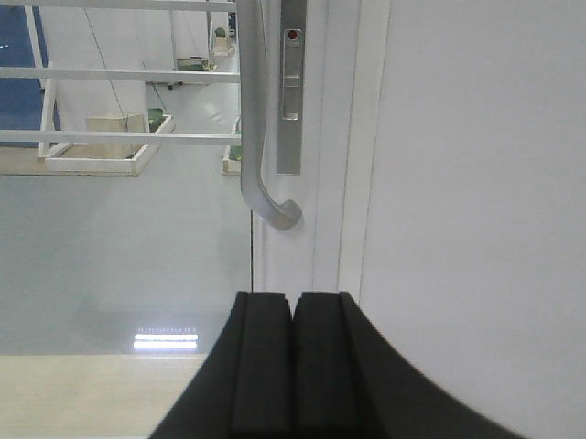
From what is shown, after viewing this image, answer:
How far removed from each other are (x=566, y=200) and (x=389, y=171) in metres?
0.22

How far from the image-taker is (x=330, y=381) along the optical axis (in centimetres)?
8.5

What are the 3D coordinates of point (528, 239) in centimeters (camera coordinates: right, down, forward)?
(29.3, 4.2, 56.9)

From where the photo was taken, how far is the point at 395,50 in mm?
467

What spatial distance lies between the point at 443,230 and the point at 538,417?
36.9 centimetres

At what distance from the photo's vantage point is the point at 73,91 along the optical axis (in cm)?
46.9

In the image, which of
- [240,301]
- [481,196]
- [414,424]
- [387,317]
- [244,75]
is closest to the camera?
[414,424]

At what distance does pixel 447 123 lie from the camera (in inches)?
19.80

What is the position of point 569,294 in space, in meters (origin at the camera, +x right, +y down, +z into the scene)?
(0.365, 0.117, 0.603)

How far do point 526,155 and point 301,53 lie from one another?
0.29 m

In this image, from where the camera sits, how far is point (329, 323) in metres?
0.10

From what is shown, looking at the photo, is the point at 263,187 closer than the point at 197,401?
No

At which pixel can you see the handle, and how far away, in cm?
(255, 174), 45.4 cm

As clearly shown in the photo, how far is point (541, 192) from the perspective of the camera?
0.54 metres

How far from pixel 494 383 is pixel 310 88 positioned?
1.663 feet

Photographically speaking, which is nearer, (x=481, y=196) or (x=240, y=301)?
(x=240, y=301)

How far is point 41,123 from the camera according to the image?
18.92 inches

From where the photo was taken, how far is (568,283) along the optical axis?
1.957 ft
